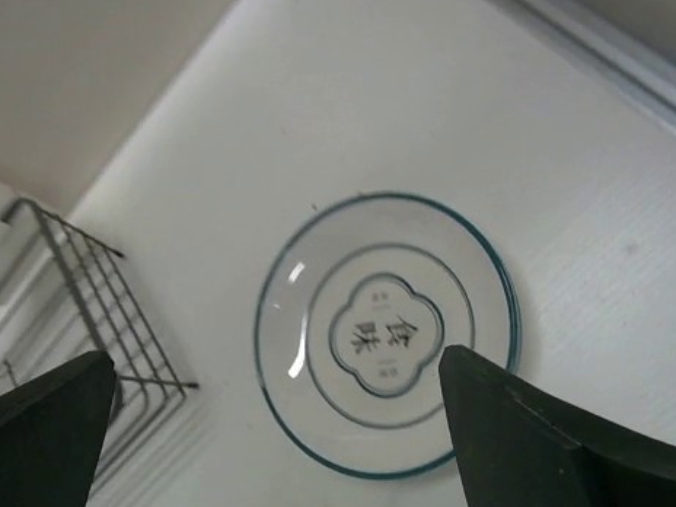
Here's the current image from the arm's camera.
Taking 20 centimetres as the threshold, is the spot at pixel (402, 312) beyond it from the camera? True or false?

true

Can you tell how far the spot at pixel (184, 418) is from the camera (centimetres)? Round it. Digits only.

51

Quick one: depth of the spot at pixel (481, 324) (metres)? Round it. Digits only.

0.40

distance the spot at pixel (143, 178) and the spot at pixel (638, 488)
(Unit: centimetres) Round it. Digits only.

60

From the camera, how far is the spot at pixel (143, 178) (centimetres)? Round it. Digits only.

61

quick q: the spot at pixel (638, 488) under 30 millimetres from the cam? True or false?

false

